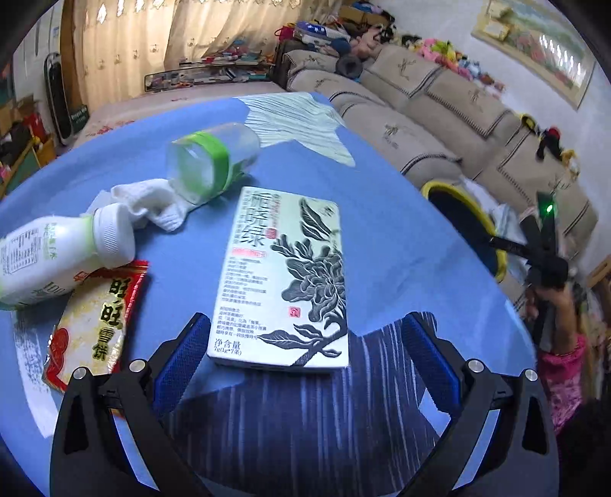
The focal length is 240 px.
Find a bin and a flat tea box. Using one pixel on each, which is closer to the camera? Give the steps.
Bin: at (470, 222), depth ≈ 42.7 cm
Flat tea box: at (285, 279), depth ≈ 12.7 cm
Comparison: 12.7 < 42.7
Closer: flat tea box
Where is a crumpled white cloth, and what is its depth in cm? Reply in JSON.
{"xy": [149, 203], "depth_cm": 13.7}
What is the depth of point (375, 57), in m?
1.475
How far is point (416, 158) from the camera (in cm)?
93.2
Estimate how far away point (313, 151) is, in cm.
26.0
